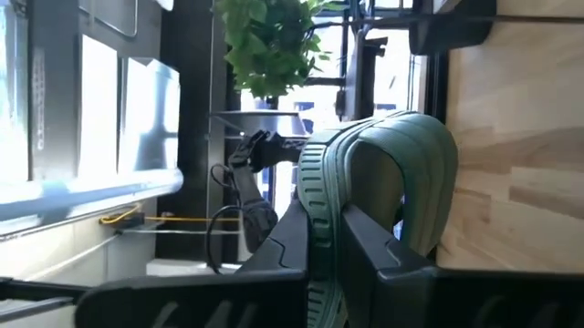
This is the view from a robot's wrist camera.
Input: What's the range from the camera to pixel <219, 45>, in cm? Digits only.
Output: 331
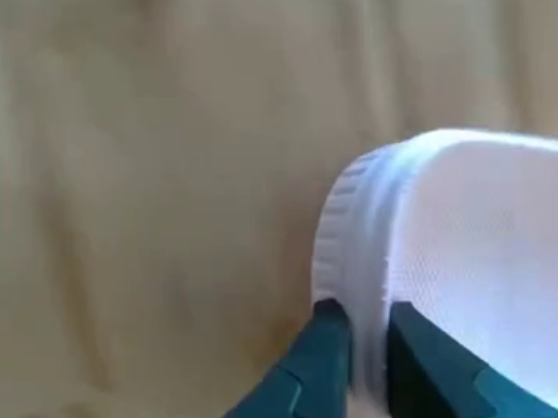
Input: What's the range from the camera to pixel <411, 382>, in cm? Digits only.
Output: 8
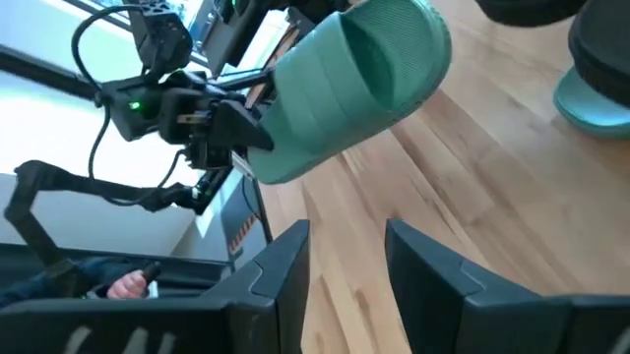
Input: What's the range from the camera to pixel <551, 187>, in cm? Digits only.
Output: 30
